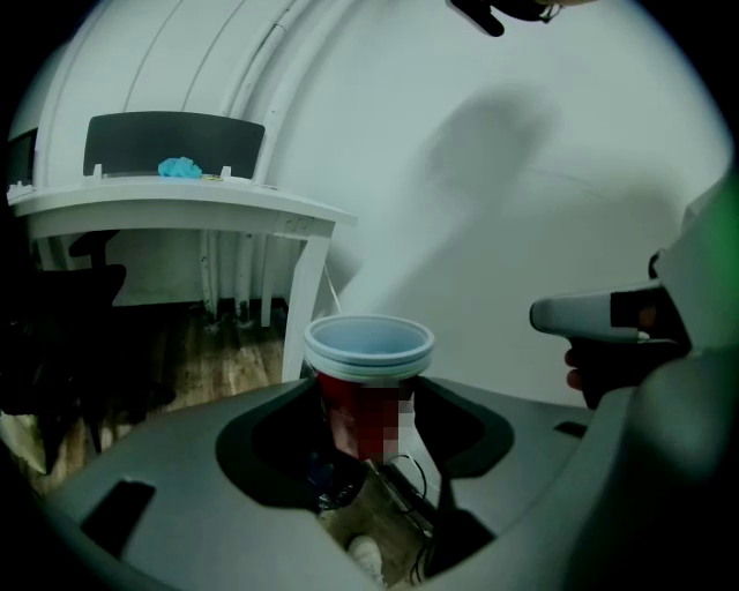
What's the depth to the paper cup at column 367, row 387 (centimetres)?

~6.9 centimetres

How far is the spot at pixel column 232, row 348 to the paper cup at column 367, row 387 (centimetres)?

~100.5 centimetres

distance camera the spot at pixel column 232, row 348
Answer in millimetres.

~743 millimetres

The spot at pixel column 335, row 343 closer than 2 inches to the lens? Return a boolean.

False

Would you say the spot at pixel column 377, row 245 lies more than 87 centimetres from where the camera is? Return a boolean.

False

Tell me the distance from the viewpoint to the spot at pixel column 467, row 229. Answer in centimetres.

~30.9 centimetres

